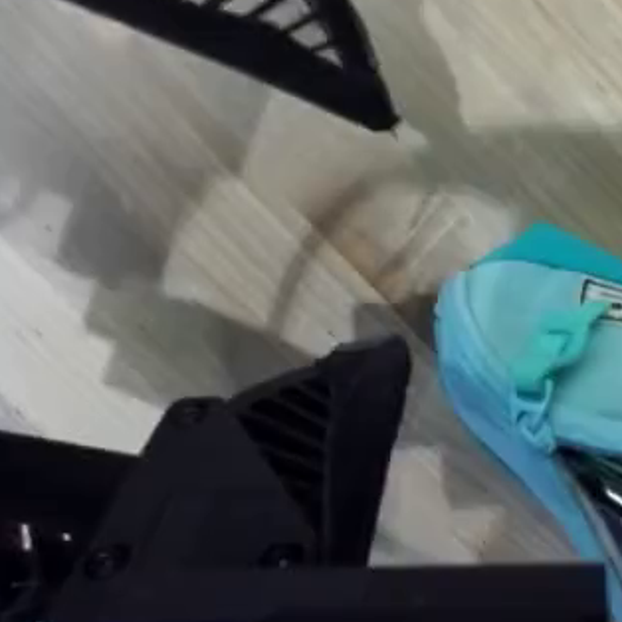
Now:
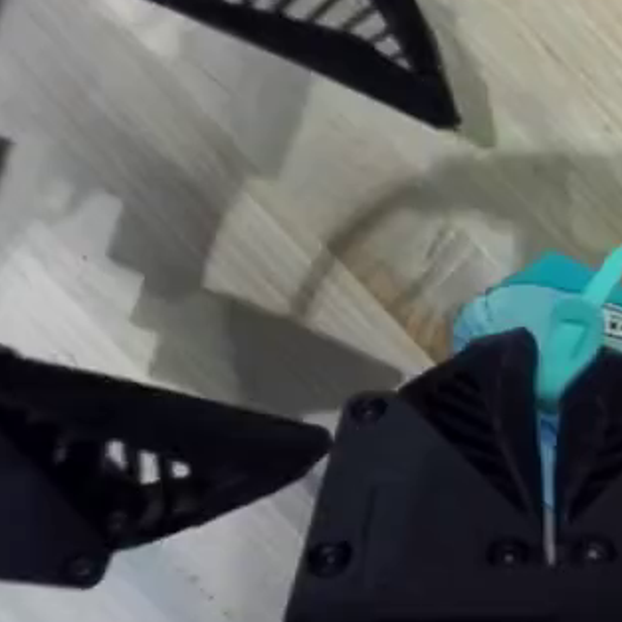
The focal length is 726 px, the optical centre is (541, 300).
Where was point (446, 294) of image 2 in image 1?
[431, 264]
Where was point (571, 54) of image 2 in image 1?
[561, 9]
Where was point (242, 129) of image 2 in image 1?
[213, 92]
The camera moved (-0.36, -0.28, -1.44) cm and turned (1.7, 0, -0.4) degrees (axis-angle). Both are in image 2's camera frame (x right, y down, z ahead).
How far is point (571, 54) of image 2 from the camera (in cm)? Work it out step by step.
Match in image 1: (561, 9)
Lens distortion: small
Corrected for the turn = (561, 9) rotated by (-1.7, 0, 0.4) degrees = (563, 34)
Disparity in y = 34 − 54 = -20 px
Pixels from centre = 34 − 300 = -266 px
Depth = (focal length × move down − pixels from centre × move ahead) / disparity = (726 × (-0.28) − (-266) × (-1.44)) / (-20) = (-203.28 − 383.04) / (-20) = -586.32 / (-20) = 29.3 cm
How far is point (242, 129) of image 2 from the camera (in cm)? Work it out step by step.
Match in image 1: (213, 92)
Lens distortion: small
Corrected for the turn = (213, 92) rotated by (-1.7, 0, 0.4) degrees = (217, 113)
Disparity in x = 217 − 242 = -25 px
Pixels from centre = 217 − 541 = -324 px
Depth = (focal length × move right − pixels from centre × move ahead) / disparity = (726 × (-0.36) − (-324) × (-1.44)) / (-25) = (-261.36 − 466.56) / (-25) = -727.92 / (-25) = 29.1 cm
